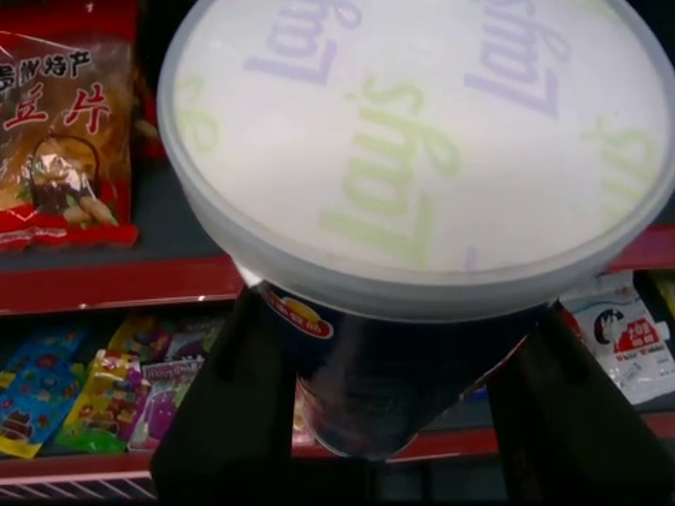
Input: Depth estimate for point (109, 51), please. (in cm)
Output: 46.6 cm.
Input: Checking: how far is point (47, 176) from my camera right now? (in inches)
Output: 16.7 in.
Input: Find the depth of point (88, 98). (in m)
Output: 0.443 m.
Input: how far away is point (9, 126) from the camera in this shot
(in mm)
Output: 442 mm.
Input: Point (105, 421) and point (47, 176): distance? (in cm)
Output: 46.4 cm.
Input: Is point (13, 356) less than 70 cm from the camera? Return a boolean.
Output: False
